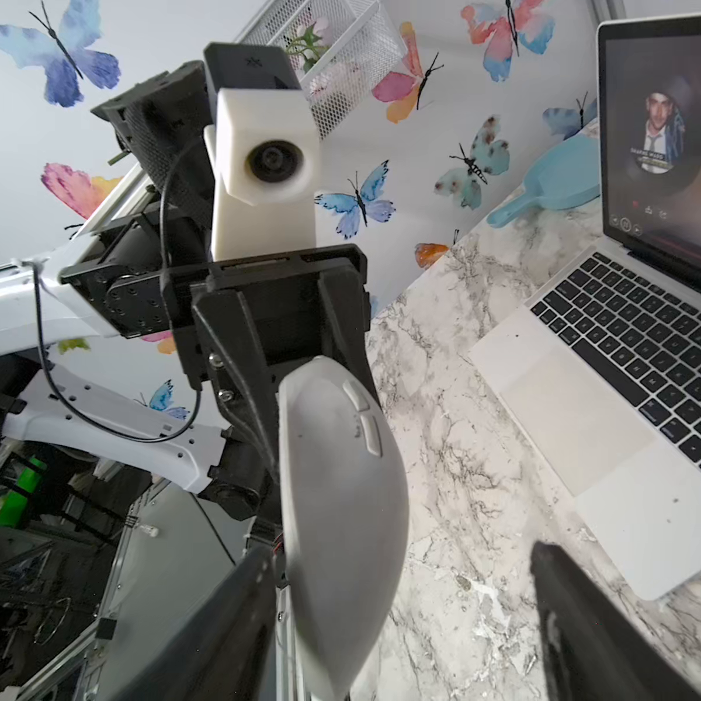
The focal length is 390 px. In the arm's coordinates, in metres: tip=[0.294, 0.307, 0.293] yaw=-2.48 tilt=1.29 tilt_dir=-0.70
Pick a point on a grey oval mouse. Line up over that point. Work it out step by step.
Grey oval mouse: pixel (342, 517)
Spot straight below the gripper: (641, 690)
Gap right in the image ≈ -0.015 m
Gap up in the image ≈ 0.014 m
Image right, in the arm's axes = (cos(yaw), sin(yaw)) = (cos(-2.48), sin(-2.48)) = (-0.789, -0.614)
Image up, in the arm's axes = (-sin(yaw), cos(yaw)) = (0.614, -0.789)
Move = gap right × image right + gap up × image up = -0.015 × (-0.789, -0.614) + 0.014 × (0.614, -0.789) = (0.020, -0.002) m
New position = tip + move = (0.294, 0.307) + (0.020, -0.002) = (0.314, 0.305) m
Length of the move = √(0.020² + (-0.002)²) = 0.02010 m
Lined up to begin with (within 0.02 m)? 0.02010 ≥ 0.02, so no
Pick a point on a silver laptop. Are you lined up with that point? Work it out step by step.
Silver laptop: pixel (681, 363)
Spot straight below the gripper: (641, 690)
Gap right in the image ≈ 0.116 m
Gap up in the image ≈ 0.205 m
Image right, in the arm's axes = (cos(yaw), sin(yaw)) = (cos(-2.48), sin(-2.48)) = (-0.789, -0.614)
Image up, in the arm's axes = (-sin(yaw), cos(yaw)) = (0.614, -0.789)
Move = gap right × image right + gap up × image up = 0.116 × (-0.789, -0.614) + 0.205 × (0.614, -0.789) = (0.034, -0.233) m
New position = tip + move = (0.294, 0.307) + (0.034, -0.233) = (0.328, 0.074) m
Length of the move = √(0.034² + (-0.233)²) = 0.235 m
Lined up (within 0.02 m)? 0.235 ≥ 0.02, so no
